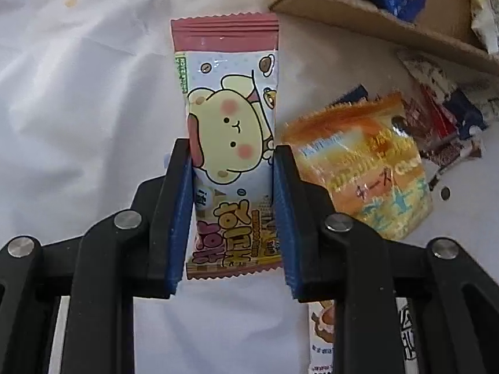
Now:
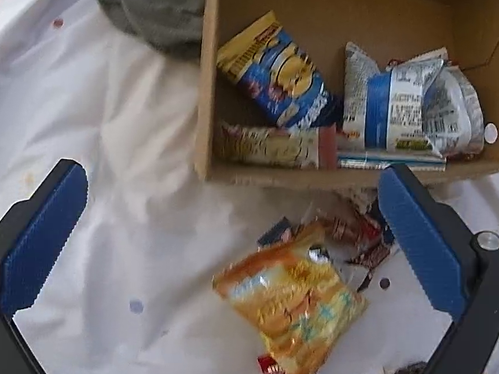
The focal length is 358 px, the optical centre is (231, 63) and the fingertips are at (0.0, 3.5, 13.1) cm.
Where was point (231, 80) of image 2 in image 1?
out of view
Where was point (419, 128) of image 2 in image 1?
[498, 26]
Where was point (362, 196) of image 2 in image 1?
[441, 82]
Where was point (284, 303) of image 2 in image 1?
[358, 178]
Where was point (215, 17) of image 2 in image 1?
out of view
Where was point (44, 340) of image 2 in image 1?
[47, 198]
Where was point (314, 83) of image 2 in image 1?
out of view
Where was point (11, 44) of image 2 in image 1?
out of view
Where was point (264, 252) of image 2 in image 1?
[345, 111]
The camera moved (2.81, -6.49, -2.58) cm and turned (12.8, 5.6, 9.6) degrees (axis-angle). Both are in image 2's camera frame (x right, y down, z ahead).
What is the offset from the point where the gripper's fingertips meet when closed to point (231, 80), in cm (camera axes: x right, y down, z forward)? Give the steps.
In image 1: out of view, so can't triangulate
Depth ≈ 26.6 cm
Right of the camera = (x − centre x) × depth ÷ focal length = (231 − 231) × 26.6 ÷ 358 = 0.0 cm
Down from the camera = (y − centre y) × depth ÷ focal length = (80 − 63) × 26.6 ÷ 358 = 1.3 cm
From the fingertips = (right, down, depth) − fingertips = (0.0, 1.3, 26.6) − (0.0, 3.5, 13.1) = (0.0, -2.2, 13.5) cm
Would closing now pinch that exact spot? no
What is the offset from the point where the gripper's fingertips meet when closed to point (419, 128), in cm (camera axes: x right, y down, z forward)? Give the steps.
In image 1: (498, 26)
Lens distortion: too large to triangulate
Depth ≈ 23.2 cm
Right of the camera ≈ 13.7 cm
Down from the camera ≈ 4.7 cm
From the fingertips = (right, down, depth) − fingertips = (13.7, 4.7, 23.2) − (0.0, 3.5, 13.1) = (13.7, 1.2, 10.1) cm
Would closing now pinch that exact spot? no
